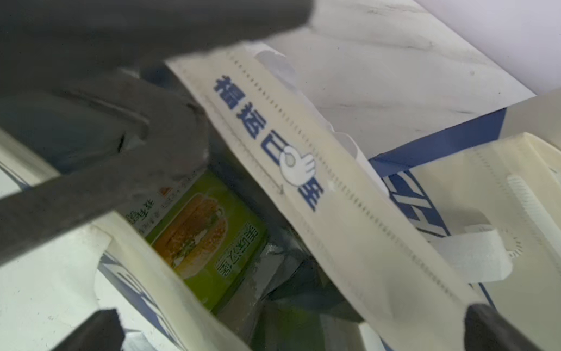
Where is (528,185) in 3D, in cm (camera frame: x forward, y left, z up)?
(18.1, -12.4, -0.4)

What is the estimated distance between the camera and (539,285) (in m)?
0.202

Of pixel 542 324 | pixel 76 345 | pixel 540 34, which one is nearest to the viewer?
pixel 76 345

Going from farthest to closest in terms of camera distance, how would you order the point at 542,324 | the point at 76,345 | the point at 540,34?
the point at 540,34 → the point at 542,324 → the point at 76,345

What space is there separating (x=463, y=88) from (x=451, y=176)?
14.69 inches

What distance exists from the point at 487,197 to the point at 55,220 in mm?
207

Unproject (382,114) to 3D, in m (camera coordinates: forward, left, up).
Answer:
(0.474, -0.135, 0.077)

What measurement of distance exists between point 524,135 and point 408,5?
1.393 ft

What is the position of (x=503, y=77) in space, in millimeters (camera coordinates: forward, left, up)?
(559, -356, 147)

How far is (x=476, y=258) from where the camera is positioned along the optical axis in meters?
0.213

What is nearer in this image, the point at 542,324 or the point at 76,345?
the point at 76,345

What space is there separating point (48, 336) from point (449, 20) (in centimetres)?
62.6

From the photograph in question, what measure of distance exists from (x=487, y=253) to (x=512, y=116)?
0.103 m

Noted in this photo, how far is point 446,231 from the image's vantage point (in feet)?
0.806

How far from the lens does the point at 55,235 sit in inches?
2.86

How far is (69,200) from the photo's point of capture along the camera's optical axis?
0.244 feet

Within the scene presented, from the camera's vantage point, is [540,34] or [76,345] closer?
[76,345]

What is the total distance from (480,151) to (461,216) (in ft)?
0.167

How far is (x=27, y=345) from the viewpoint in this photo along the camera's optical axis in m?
0.325

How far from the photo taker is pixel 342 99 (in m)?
0.459

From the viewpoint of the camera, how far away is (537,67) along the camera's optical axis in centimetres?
55.1

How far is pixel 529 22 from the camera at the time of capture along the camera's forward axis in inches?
19.61
